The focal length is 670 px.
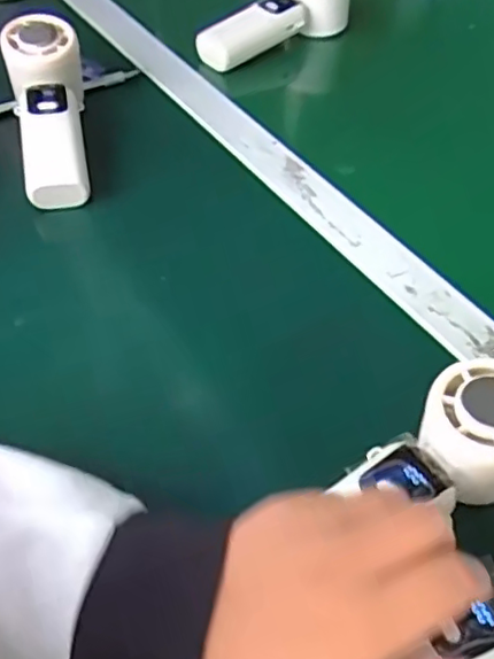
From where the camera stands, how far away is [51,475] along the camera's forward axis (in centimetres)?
28.3

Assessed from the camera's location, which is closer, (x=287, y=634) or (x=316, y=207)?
(x=287, y=634)

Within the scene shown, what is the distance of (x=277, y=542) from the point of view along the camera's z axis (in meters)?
0.23

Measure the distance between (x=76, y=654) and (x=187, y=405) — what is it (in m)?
0.39

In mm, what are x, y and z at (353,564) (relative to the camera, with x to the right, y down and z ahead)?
(37, 82, 225)

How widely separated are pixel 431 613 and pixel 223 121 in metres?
0.46

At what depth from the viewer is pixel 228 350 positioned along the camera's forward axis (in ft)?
1.97

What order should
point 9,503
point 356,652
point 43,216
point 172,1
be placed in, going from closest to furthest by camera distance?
1. point 356,652
2. point 9,503
3. point 43,216
4. point 172,1

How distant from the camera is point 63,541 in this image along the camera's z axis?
0.25 meters

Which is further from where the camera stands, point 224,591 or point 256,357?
point 256,357

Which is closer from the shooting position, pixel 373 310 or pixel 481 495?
pixel 481 495

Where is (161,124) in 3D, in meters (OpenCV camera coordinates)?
(-0.069, -0.164, 0.554)

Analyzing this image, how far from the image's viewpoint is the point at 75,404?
0.59 meters

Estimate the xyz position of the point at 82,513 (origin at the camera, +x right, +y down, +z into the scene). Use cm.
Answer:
(-6.5, 7.4, 25.9)

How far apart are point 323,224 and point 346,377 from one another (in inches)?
6.92

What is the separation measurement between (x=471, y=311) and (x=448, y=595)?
0.24m

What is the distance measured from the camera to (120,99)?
1.926 ft

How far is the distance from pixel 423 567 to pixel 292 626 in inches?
1.98

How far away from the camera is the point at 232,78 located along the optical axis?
640mm

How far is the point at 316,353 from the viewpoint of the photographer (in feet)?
1.99

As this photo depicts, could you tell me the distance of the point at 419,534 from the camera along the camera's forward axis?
0.23 meters

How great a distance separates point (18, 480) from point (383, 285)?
0.27 m

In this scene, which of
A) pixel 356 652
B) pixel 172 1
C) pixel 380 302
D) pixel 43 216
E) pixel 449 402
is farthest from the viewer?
pixel 172 1
